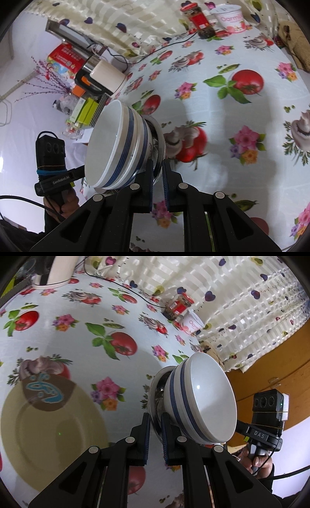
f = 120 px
Operator: How much extra depth does the cream kettle at column 106, row 77 have over the steel bowl at column 160, row 144?
Options: 35.3 cm | 72.7 cm | 149.8 cm | 17.1 cm
Robot: 35.3 cm
Operator: What's the depth of the surface at column 153, row 92 in this frame?
Options: 33.5 cm | 7.5 cm | 3.6 cm | 15.9 cm
Robot: 33.5 cm
Operator: Straight-line distance, the cream kettle at column 106, row 77 to the steel bowl at column 160, row 144?
Options: 26.4 cm | 50.2 cm
Robot: 50.2 cm
Operator: Looking at this photo, is the surface at column 68, row 169 farther from the camera than the surface at column 148, row 72?
Options: Yes | No
Robot: Yes
Operator: Which object lies further away from the lens, the surface at column 213, row 141 or the surface at column 185, row 77?
Options: the surface at column 213, row 141 | the surface at column 185, row 77
Robot: the surface at column 185, row 77
Operator: is the surface at column 153, row 94 closer than 60 cm to the camera
Options: No | Yes
Robot: Yes
